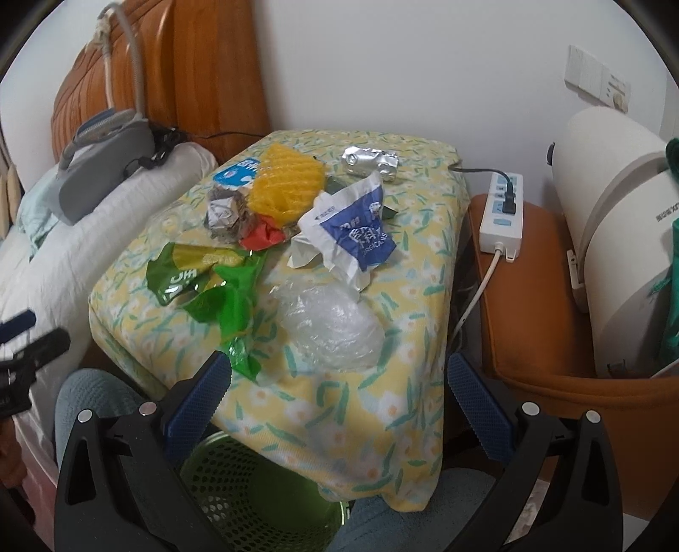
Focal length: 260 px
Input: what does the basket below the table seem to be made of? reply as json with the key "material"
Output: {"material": "plastic"}
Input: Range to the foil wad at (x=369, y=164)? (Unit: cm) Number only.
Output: 30.4
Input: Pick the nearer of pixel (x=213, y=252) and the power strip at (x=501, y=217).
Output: pixel (x=213, y=252)
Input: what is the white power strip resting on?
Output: the brown leathery surface on the right
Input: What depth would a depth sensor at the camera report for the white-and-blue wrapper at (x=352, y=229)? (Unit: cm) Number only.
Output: 19.6
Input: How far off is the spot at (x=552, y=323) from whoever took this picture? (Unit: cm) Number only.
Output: 21.8
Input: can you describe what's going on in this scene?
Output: a small table with a floral cloth has a bunch of crumpled wrappers and plastic scattered on it, with a green basket down below. there's a bed with a grey device on the left and a brown leathery seat on the right. dark gripper fingers poke in from the bottom of the view.
